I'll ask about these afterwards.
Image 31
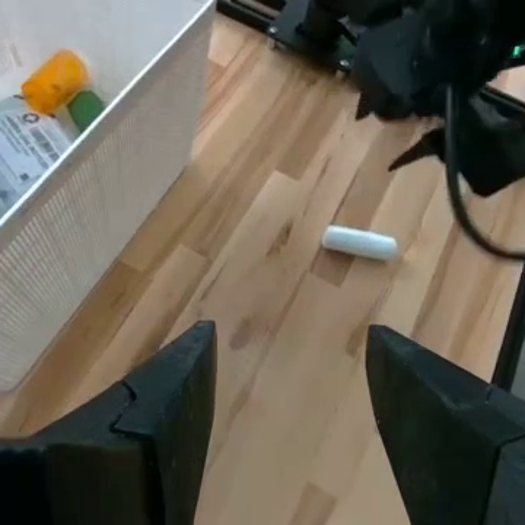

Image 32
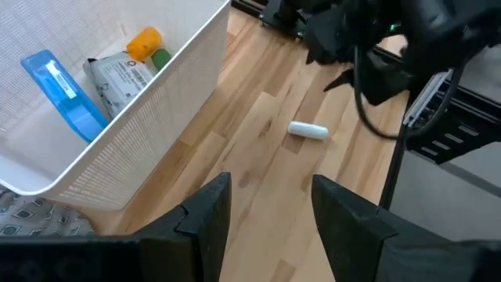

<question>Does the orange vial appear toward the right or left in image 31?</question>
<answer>left</answer>
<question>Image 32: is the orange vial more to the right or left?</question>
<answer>left</answer>
